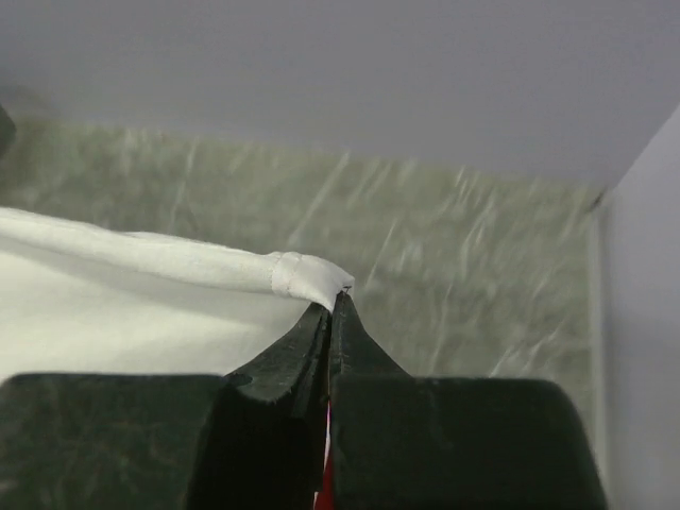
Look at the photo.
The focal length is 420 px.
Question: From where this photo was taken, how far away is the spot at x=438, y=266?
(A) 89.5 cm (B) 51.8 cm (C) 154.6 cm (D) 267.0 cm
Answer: (B)

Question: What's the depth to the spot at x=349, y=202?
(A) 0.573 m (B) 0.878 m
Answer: (A)

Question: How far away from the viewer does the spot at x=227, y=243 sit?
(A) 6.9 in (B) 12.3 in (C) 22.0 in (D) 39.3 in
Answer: (C)

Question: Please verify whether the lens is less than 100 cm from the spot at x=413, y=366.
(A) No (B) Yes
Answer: (B)

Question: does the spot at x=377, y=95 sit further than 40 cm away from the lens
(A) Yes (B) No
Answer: (A)

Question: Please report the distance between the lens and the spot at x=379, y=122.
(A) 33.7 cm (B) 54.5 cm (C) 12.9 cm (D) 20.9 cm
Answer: (B)

